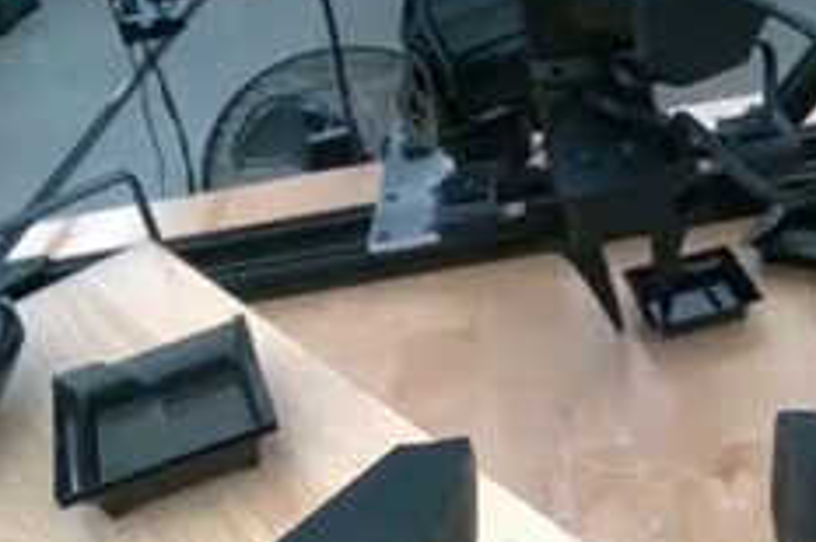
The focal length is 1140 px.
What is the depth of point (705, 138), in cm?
52.1
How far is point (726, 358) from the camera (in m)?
0.57
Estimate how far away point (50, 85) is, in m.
3.84
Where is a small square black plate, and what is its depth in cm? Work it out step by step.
Pixel: (712, 295)
Edges: (639, 306), (751, 278)
Size in pixels = √((751 − 639)² + (306 − 278)²) = 115 px
True size ≈ 6.1 cm
Depth = focal length × true size / size in pixels = 1140 × 6.1 / 115 = 60.5 cm
